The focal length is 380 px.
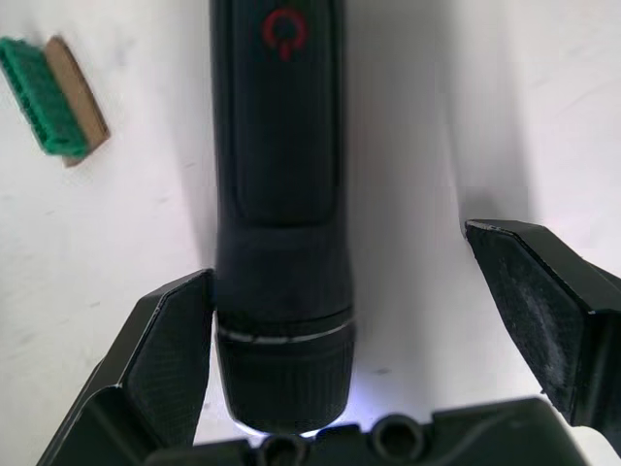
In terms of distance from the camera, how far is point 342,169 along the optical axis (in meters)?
0.087

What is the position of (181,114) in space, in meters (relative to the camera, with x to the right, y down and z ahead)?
(-0.042, -0.038, 0.122)

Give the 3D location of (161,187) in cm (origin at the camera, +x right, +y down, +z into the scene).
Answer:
(-5.0, -1.4, 12.8)

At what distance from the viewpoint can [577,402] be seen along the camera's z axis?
0.212 feet

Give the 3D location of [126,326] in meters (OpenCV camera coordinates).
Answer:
(-0.035, 0.018, 0.072)

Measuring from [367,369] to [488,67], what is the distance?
0.300 feet

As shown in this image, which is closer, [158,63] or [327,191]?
[327,191]

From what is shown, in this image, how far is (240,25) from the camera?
0.254ft

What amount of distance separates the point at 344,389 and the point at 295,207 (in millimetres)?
51

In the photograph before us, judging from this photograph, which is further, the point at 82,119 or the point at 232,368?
the point at 82,119

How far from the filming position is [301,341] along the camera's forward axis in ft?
0.288

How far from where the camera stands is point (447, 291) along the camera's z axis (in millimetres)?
105

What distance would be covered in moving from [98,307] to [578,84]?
0.550 ft

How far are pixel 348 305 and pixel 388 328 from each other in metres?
0.024

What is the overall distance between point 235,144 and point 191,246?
54mm

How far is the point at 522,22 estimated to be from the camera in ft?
0.315

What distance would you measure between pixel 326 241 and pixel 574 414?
2.20 inches

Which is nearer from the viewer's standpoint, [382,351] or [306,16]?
[306,16]

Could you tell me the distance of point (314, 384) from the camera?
3.61 inches

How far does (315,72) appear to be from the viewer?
79 mm

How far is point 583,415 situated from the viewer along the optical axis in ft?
0.209
